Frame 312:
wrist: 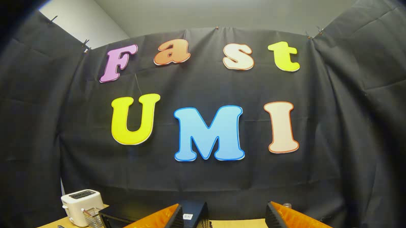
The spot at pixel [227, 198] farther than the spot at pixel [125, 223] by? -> 14.1 in
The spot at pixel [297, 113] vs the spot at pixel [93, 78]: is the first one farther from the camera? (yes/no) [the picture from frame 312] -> No
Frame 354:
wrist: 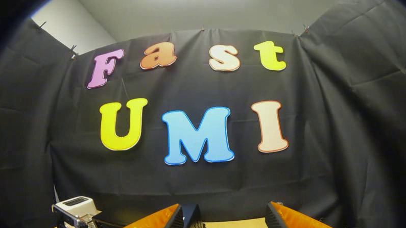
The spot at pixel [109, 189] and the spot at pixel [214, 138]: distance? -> 28.3 in
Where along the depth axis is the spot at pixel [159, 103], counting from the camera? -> 36.1 in
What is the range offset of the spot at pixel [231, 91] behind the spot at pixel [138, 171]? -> 5.6 in
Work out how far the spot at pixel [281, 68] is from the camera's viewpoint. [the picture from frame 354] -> 38.0 in
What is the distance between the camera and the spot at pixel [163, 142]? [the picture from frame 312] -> 33.9 in
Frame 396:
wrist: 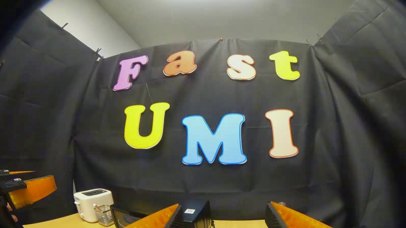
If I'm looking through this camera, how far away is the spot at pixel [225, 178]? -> 32.6 in
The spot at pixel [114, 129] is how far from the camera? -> 40.2 in
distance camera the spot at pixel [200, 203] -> 21.7 in
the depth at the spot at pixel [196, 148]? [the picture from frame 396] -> 36.3 in
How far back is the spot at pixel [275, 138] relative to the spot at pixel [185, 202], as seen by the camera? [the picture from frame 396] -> 11.6 in
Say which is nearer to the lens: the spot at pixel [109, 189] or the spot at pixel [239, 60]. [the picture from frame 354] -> The spot at pixel [109, 189]
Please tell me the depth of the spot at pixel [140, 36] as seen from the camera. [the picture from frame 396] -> 99.7 in
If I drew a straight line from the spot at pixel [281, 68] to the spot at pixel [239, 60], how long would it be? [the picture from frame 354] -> 11.2 in
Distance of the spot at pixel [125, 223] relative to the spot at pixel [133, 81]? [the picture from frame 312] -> 35.4 in
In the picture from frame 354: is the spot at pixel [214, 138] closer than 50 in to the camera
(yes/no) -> Yes
